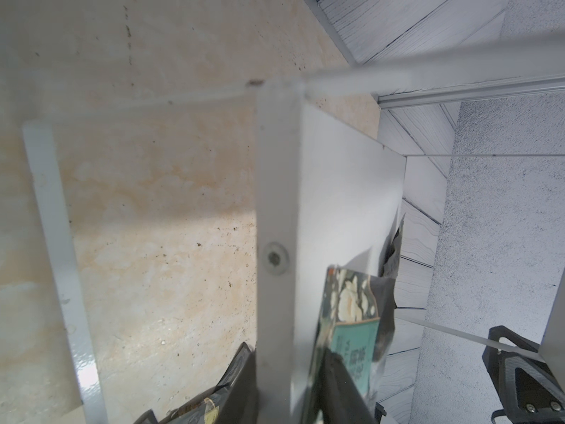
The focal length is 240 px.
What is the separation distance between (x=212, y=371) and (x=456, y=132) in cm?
80.1

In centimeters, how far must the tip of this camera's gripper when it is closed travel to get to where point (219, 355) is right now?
24.2

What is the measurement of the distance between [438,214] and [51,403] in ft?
2.73

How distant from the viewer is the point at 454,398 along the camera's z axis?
690 millimetres

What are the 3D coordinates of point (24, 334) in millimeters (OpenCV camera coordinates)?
(-163, 72, 148)

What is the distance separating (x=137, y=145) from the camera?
0.19 metres

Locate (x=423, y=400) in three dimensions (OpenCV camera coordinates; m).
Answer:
(0.459, 0.577, 0.736)

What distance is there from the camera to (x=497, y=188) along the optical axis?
0.63 metres

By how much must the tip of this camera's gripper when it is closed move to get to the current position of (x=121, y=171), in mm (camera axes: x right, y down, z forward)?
(-124, -84, 91)

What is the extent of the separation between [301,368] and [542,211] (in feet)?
2.71

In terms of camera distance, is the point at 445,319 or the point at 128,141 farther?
the point at 445,319

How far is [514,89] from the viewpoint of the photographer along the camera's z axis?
59.0cm

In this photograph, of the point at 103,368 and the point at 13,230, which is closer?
the point at 13,230

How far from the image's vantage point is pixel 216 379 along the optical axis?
0.29m

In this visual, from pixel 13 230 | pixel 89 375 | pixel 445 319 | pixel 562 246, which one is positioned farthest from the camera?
pixel 445 319

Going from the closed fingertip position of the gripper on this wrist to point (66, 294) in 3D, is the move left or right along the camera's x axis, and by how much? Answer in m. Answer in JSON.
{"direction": "left", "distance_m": 0.151}

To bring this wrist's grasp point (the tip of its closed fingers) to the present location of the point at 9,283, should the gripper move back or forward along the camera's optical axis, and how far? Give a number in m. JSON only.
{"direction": "forward", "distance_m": 0.049}

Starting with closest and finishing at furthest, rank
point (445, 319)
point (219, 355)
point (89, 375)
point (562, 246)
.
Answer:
point (89, 375)
point (219, 355)
point (562, 246)
point (445, 319)

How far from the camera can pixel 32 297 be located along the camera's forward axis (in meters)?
0.15

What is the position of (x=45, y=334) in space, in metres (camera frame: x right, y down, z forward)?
(-0.158, 0.077, 0.156)

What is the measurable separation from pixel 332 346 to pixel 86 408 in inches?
8.53

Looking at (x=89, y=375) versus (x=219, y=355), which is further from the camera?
(x=219, y=355)

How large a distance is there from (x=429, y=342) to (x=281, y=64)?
32.85 inches

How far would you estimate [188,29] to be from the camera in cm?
21.6

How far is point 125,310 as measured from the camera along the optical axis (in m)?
0.20

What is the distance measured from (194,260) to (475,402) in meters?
0.92

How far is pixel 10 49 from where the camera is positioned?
136 millimetres
